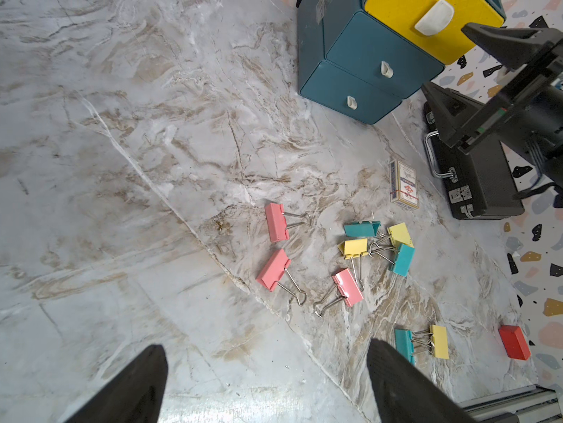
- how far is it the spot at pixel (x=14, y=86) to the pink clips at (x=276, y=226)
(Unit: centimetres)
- ~32.6 centimeters
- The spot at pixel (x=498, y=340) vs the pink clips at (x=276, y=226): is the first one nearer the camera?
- No
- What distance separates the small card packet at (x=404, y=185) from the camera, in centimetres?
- ~49.4 centimeters
